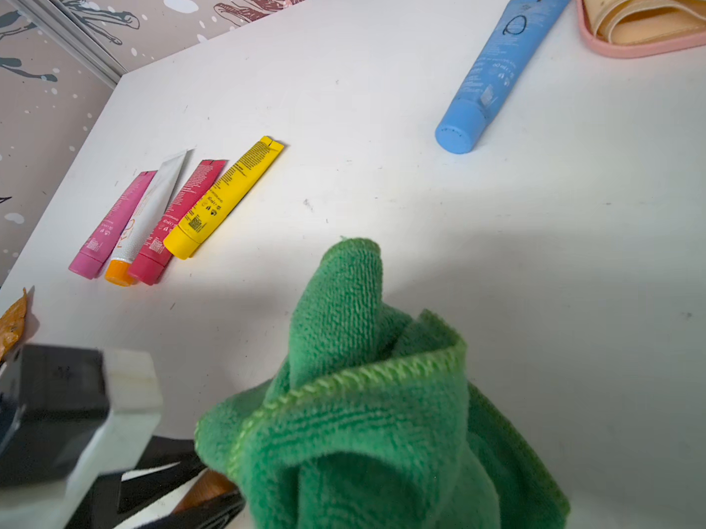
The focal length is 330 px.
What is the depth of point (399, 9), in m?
0.300
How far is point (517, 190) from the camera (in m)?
0.198
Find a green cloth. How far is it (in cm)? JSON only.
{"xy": [368, 440], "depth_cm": 6.0}
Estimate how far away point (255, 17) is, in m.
0.499
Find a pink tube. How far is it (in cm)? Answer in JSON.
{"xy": [93, 254], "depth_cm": 39.7}
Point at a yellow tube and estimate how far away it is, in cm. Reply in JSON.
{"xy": [206, 215], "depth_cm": 30.9}
